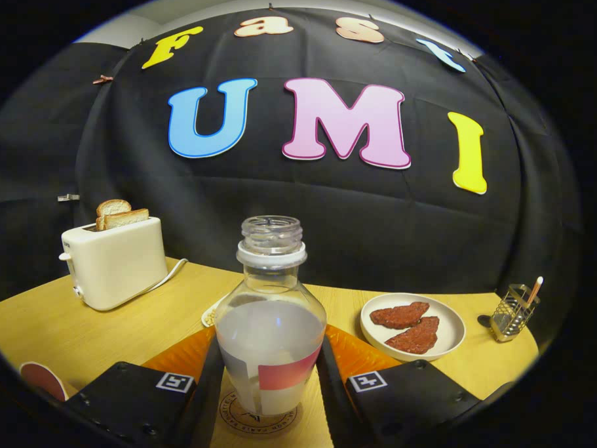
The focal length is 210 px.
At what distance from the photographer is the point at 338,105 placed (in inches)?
19.27

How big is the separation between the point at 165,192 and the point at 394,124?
0.703 metres

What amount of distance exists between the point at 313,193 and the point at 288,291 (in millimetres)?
453

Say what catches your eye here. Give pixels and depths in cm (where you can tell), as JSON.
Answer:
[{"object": "small white dish", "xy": [210, 314]}, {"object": "wire holder", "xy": [512, 313]}, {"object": "white plate", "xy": [442, 318], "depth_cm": 29.2}, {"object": "round wooden coaster", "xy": [236, 414]}, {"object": "orange mat", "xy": [177, 357], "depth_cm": 7.8}, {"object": "cream toaster", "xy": [114, 262], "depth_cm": 26.1}]

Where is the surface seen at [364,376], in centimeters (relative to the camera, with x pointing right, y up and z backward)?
(3.1, -7.3, -6.6)

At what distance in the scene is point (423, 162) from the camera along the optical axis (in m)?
0.490

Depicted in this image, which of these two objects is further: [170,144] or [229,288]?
[170,144]

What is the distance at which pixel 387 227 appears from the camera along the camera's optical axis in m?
0.526

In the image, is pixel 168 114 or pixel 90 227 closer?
pixel 90 227

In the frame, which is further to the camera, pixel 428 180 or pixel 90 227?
pixel 428 180

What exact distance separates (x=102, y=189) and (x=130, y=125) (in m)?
0.322

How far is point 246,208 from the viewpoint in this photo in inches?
21.75

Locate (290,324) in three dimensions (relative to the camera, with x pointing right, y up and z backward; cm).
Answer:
(-0.3, -5.3, -8.9)

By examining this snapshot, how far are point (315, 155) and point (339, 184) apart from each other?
10.1 cm

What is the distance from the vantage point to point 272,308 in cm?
9.1

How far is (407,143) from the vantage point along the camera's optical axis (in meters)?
0.488

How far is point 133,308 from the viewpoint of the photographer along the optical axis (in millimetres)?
280

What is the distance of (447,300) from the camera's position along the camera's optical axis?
1.258 ft
